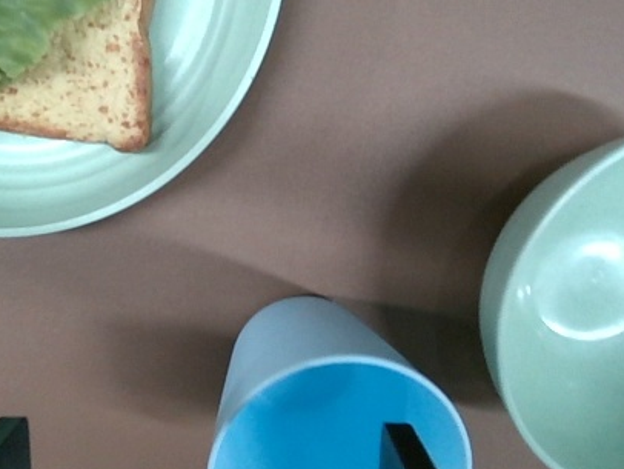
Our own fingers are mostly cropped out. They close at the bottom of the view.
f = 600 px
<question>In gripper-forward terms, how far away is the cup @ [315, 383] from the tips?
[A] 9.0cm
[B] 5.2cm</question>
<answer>A</answer>
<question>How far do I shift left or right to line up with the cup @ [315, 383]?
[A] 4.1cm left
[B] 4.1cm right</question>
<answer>B</answer>
